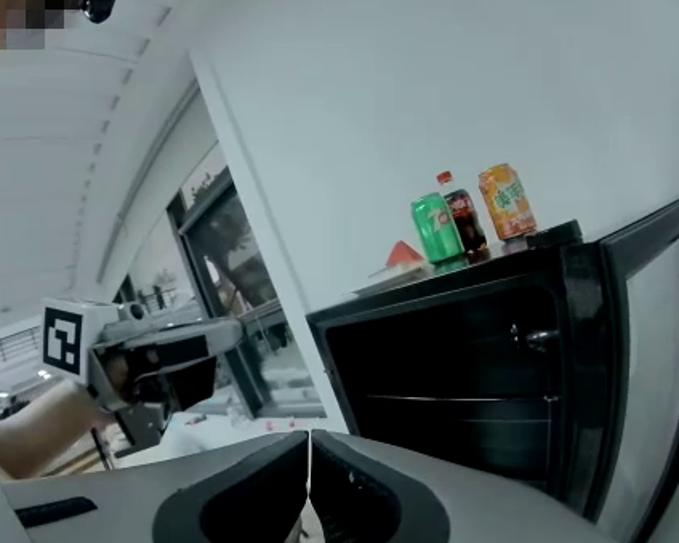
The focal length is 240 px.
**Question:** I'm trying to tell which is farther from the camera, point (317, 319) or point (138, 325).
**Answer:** point (317, 319)

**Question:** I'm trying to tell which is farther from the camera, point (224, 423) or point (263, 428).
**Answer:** point (224, 423)

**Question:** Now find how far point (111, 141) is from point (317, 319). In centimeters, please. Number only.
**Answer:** 222

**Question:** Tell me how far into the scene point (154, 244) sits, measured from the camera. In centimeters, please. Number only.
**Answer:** 169

